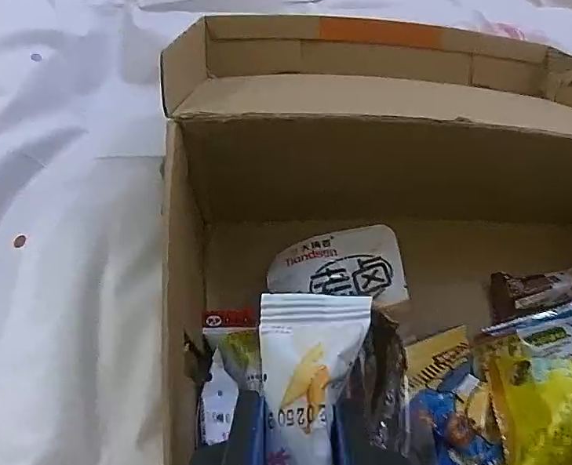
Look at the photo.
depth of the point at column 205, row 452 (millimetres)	91
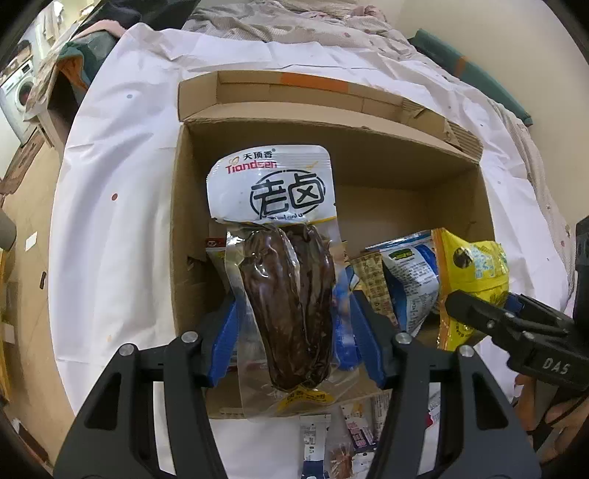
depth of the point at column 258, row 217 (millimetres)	113
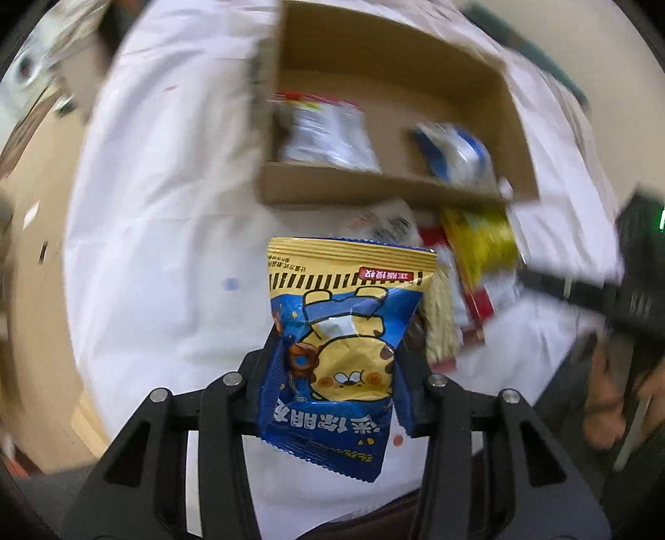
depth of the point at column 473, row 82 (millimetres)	236
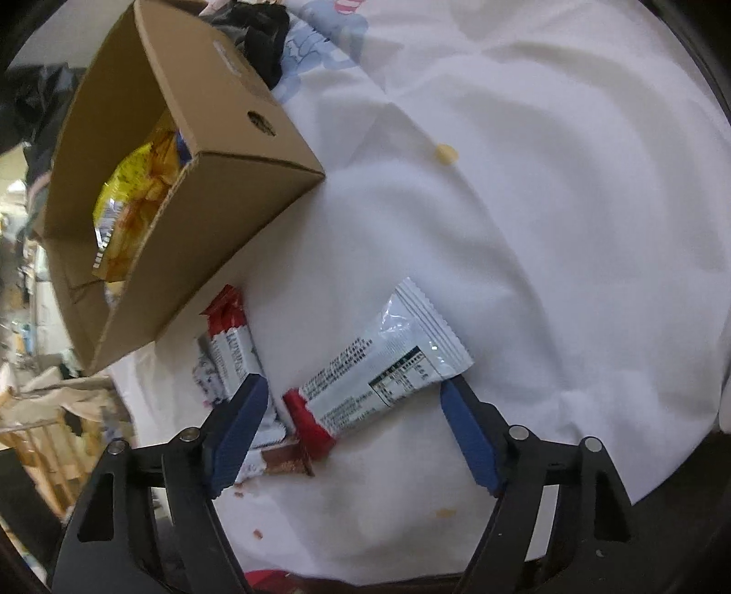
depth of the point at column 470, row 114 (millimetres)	97
